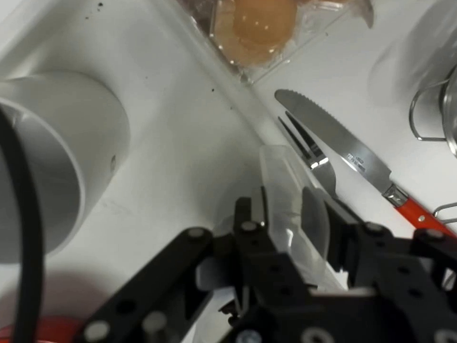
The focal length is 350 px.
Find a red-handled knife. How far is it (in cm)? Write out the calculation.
Position in the image: (361, 160)
Edges: (358, 172), (375, 154)
Size in pixels = √((375 - 358)² + (172 - 154)²) = 25 px
Real size ≈ 1.7 cm
Depth = focal length · real size / size in pixels = 350 · 1.7 / 25 = 23.8 cm
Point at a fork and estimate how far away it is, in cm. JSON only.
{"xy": [323, 172], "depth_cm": 24.9}
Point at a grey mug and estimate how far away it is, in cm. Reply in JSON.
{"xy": [80, 128], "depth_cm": 16.2}
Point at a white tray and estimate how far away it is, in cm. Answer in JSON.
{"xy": [163, 143], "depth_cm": 24.4}
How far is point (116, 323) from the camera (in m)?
0.08
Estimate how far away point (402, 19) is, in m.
0.21
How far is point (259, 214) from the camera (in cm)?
13.9
